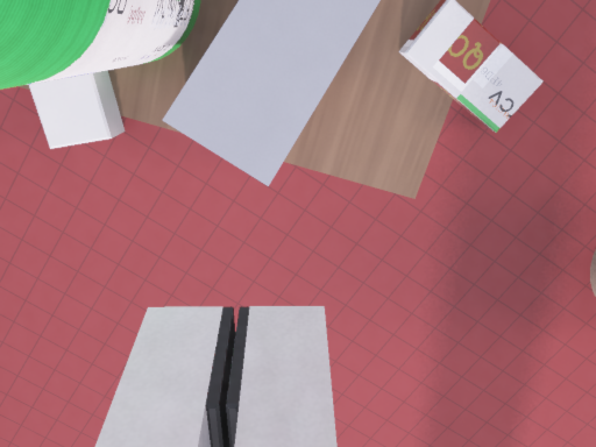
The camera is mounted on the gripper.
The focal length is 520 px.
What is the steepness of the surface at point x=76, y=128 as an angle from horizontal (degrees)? 0
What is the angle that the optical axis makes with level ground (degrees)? 70
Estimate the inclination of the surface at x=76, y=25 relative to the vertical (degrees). 1
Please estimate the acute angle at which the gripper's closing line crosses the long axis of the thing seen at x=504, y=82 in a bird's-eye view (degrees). 38
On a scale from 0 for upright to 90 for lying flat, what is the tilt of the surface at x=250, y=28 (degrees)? 65
